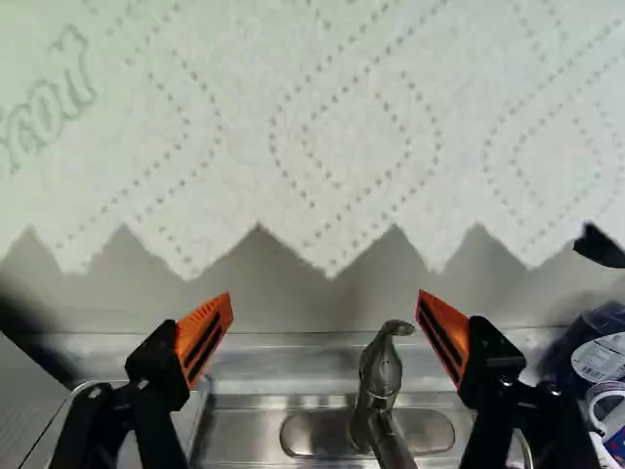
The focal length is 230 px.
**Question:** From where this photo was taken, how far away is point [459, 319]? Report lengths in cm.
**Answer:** Roughly 14.1cm.

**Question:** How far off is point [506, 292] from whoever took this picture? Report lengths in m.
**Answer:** Roughly 0.354m.

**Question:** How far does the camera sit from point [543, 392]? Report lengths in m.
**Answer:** Roughly 0.100m.

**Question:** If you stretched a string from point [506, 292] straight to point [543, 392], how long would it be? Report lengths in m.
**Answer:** Roughly 0.313m.

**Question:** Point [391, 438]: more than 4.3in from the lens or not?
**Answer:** Yep.

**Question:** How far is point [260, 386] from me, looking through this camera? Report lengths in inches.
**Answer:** Roughly 16.3in.

